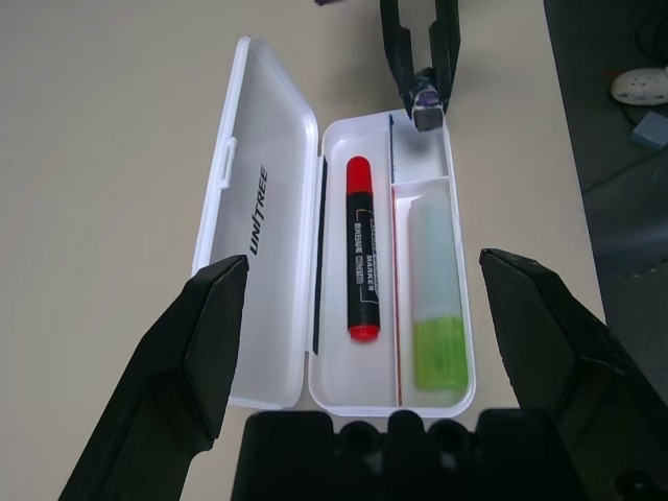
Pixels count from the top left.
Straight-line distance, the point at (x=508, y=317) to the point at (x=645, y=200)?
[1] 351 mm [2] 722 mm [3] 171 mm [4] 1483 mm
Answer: 1
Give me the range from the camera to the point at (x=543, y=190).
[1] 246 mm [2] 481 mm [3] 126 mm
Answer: 1
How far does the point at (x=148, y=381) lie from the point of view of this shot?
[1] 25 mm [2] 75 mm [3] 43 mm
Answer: 2
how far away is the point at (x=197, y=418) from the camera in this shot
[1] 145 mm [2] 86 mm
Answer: 2
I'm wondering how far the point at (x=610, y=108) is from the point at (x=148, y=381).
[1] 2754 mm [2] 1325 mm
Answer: 2
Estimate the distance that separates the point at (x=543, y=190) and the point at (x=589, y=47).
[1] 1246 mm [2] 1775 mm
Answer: 1
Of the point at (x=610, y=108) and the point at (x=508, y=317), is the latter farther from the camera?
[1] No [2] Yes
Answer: 1
